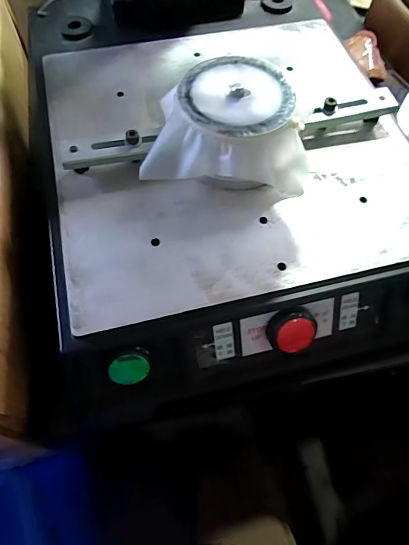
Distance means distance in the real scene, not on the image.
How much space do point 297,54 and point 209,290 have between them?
13.16 inches

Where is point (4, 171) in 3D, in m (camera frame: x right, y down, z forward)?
(-0.210, -0.107, 0.424)

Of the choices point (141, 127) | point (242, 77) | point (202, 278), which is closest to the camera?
point (202, 278)

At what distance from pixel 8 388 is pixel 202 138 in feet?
0.895

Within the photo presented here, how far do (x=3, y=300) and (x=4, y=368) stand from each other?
0.061 meters

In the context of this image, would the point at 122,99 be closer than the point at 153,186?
No

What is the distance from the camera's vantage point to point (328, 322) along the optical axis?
0.371m

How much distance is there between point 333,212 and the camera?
37.6cm

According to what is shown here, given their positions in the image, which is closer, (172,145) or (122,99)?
(172,145)

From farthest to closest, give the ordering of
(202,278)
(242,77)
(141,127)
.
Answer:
(141,127) > (242,77) > (202,278)

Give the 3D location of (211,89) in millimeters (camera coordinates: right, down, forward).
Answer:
(7, -167, 367)

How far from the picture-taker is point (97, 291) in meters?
0.329

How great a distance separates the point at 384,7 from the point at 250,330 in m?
0.601

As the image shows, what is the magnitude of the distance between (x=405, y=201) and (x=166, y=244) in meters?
0.231

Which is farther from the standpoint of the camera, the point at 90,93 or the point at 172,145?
the point at 90,93

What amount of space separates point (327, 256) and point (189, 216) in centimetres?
12.8

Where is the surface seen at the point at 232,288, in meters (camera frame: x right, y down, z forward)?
(0.023, 0.013, 0.334)

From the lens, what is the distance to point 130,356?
0.334 metres

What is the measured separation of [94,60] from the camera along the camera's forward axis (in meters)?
0.474

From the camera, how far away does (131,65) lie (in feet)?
1.545

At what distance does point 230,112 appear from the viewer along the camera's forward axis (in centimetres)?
35.6

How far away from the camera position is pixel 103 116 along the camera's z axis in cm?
42.8

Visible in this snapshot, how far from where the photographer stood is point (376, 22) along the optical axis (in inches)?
26.02
